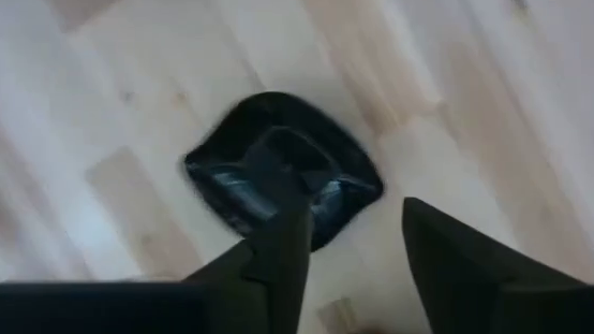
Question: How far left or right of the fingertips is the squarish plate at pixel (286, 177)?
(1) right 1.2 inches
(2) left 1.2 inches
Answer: (2)

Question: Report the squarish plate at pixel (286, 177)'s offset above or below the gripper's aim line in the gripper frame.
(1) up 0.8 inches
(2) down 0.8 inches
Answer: (2)

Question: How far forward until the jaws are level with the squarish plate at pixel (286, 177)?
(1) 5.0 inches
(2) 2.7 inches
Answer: (2)

